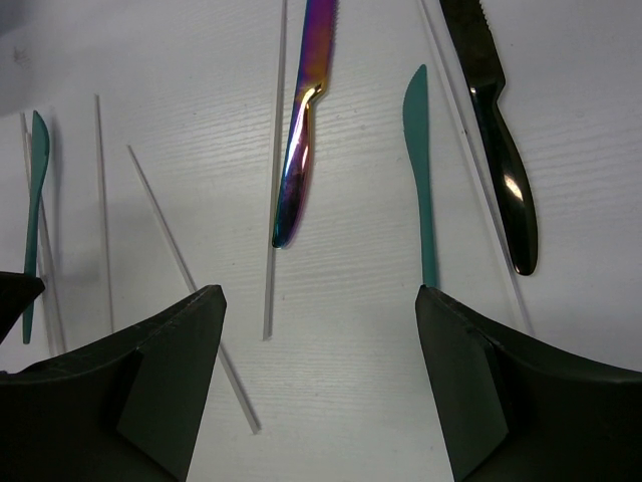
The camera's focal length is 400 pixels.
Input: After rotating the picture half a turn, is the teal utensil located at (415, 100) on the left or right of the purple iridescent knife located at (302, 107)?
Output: left
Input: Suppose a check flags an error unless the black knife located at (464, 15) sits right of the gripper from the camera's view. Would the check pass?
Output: yes
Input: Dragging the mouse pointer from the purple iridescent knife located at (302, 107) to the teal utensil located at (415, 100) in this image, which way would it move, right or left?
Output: right
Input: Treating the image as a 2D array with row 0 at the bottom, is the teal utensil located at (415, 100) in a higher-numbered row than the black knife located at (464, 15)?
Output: no
